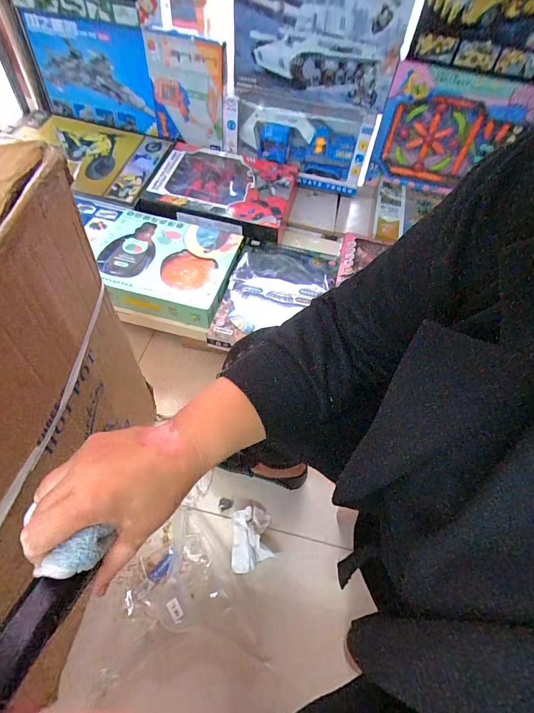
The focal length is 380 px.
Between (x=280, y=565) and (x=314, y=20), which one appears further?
(x=314, y=20)

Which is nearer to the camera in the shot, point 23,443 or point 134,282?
point 23,443

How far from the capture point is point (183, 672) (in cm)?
65.7

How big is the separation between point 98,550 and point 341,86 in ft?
4.843

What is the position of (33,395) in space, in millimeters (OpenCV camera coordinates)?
(-244, 41, 397)

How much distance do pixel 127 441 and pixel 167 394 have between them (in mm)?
713

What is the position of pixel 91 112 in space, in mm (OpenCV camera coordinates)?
(-652, -904, 1410)

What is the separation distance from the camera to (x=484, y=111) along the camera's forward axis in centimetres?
122.2

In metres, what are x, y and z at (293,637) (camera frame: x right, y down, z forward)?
(0.049, 0.526, 0.713)

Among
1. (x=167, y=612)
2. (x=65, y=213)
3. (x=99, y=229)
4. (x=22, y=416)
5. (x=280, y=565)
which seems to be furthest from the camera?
(x=99, y=229)

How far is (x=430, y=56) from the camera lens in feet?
3.793

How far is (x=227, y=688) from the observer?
2.172 feet

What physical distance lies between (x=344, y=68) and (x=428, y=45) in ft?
0.825

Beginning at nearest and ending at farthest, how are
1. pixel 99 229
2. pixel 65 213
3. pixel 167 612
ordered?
pixel 65 213, pixel 167 612, pixel 99 229

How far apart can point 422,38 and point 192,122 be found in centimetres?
75.8

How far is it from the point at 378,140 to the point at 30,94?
50.05 inches

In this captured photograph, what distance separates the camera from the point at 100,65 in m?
1.245

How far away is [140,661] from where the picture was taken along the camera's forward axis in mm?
642

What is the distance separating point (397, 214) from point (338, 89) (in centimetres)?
45.5

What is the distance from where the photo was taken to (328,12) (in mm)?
1211

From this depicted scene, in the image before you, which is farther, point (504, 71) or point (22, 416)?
point (504, 71)

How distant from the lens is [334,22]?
119.6 centimetres

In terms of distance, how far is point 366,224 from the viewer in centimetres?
138.3
